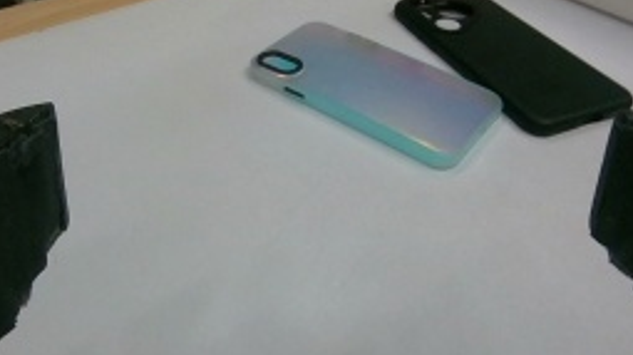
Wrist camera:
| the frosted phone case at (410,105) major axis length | 14.0 cm |
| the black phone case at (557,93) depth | 32.1 cm |
